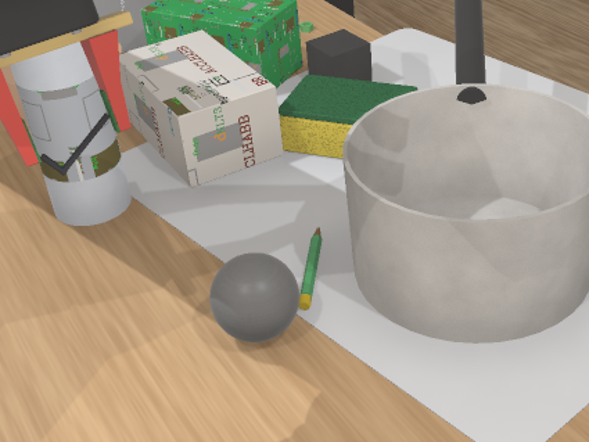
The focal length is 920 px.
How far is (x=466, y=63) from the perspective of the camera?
0.67 metres

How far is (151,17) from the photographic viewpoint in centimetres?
88.1

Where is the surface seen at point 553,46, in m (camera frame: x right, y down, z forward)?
(0.658, -0.444, 2.317)

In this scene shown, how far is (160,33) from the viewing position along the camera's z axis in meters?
0.89

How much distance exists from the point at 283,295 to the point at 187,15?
0.39 m

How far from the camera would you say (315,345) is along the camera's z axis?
586 millimetres

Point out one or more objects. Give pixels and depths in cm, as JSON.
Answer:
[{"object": "box", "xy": [201, 107], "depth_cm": 72.2}, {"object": "pencil", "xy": [311, 270], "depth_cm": 63.5}, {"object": "ball", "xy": [254, 297], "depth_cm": 55.8}]

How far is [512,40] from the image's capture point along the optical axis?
2363 millimetres

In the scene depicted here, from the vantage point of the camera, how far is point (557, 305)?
0.57 m

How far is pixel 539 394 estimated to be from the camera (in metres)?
0.53

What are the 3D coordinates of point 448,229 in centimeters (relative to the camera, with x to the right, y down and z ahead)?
(8.8, 0.5, 52.4)

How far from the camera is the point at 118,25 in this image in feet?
1.49
